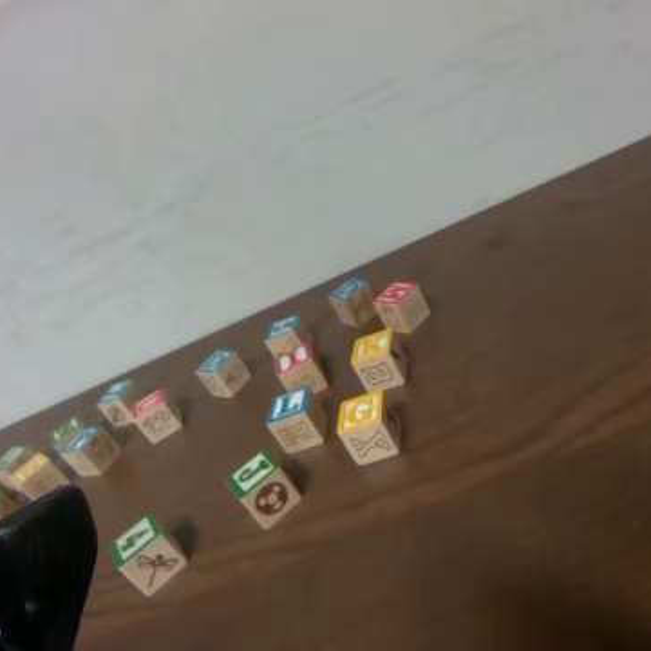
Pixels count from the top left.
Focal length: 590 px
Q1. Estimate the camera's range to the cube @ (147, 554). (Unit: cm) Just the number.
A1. 34.9

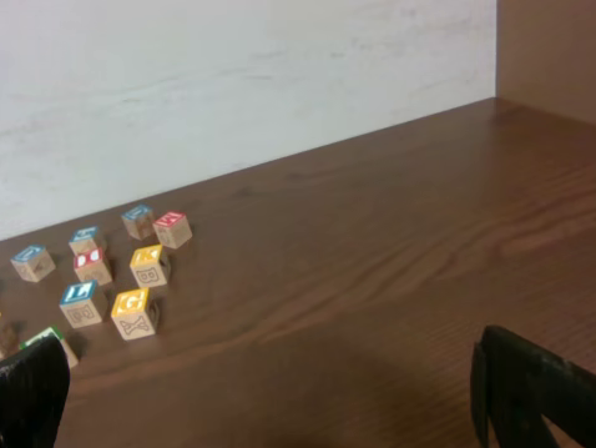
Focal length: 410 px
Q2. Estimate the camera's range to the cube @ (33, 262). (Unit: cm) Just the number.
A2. 46.2

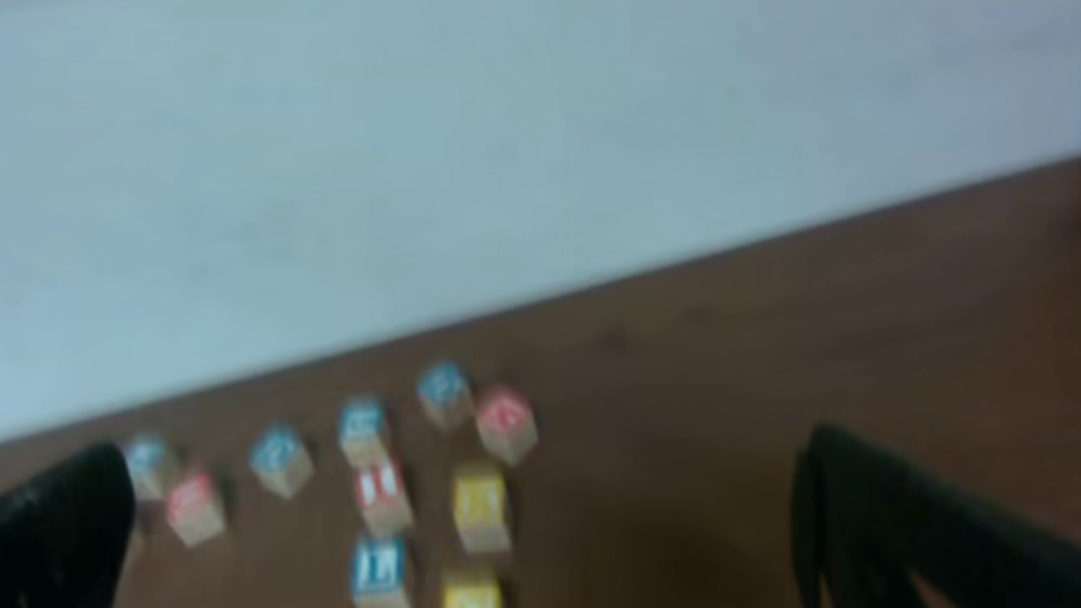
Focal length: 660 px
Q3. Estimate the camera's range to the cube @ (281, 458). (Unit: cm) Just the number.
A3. 47.9

